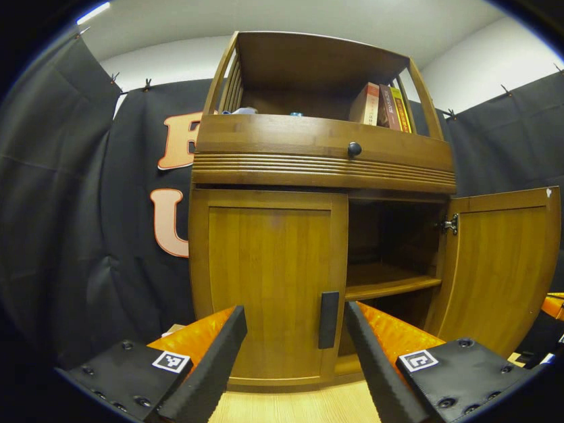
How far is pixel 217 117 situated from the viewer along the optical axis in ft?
1.163

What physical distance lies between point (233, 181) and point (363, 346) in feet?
1.026

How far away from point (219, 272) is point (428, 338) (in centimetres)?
32.5

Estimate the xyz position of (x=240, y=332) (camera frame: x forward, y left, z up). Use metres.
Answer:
(0.132, 0.032, -0.099)

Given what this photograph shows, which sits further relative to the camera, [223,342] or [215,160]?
[215,160]

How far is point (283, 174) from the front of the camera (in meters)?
0.350

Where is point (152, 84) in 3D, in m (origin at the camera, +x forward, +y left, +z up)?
(0.914, 0.803, 0.860)

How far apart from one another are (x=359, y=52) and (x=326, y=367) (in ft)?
3.411

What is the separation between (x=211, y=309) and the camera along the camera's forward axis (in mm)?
335

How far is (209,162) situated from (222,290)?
0.813ft

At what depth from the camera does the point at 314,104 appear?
779 mm

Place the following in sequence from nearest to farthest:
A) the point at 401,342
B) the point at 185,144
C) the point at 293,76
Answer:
the point at 401,342 → the point at 293,76 → the point at 185,144

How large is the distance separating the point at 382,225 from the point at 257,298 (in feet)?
1.855

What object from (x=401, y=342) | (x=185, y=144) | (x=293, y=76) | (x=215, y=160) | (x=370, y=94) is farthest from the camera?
(x=185, y=144)

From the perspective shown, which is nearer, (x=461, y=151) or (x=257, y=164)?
(x=257, y=164)

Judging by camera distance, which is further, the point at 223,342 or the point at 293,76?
the point at 293,76

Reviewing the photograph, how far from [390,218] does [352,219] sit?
0.439 feet

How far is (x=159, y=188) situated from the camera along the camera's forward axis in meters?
0.834

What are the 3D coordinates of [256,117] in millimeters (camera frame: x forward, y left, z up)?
(359, 49, 195)

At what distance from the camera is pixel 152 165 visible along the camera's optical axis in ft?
2.746

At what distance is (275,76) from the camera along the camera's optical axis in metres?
0.693

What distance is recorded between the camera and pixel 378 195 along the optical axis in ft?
1.231

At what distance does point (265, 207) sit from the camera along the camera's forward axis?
35.3 centimetres
